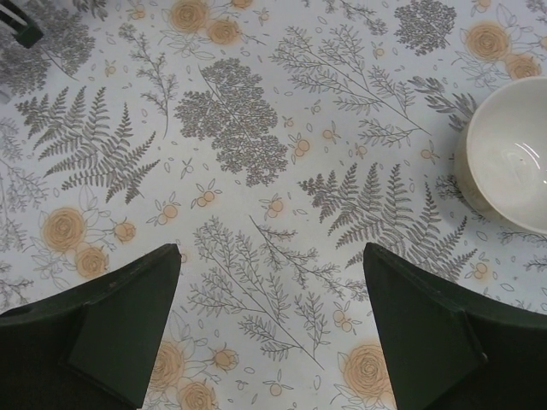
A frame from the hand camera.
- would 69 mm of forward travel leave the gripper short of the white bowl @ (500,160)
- yes
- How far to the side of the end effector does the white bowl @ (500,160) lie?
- About 19.2 cm right, I think.
